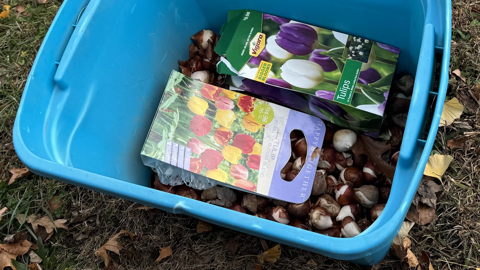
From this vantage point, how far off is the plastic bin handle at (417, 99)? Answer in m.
0.646 m.
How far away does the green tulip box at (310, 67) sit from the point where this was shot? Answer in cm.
87.6 cm.
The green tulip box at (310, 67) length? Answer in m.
0.280 m.
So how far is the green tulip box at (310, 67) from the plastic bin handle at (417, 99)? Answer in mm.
253 mm.
